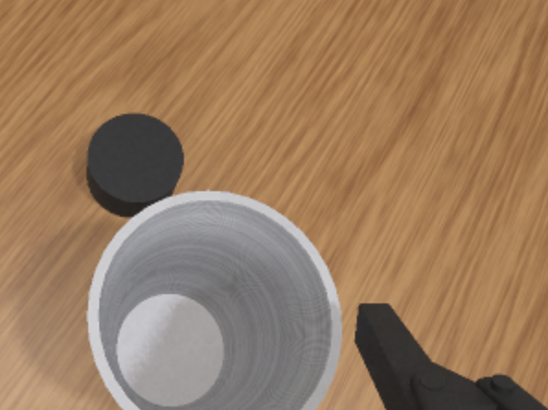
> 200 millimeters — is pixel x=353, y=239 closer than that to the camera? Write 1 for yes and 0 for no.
0
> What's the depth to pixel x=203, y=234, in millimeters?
About 216 millimeters.
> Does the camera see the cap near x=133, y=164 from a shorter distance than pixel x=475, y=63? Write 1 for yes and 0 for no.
1
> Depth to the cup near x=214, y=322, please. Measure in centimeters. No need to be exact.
Looks like 28 centimeters.
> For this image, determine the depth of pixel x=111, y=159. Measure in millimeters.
Roughly 265 millimeters from the viewpoint.
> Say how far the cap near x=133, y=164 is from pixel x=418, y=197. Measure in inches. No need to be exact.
About 6 inches, straight-line.
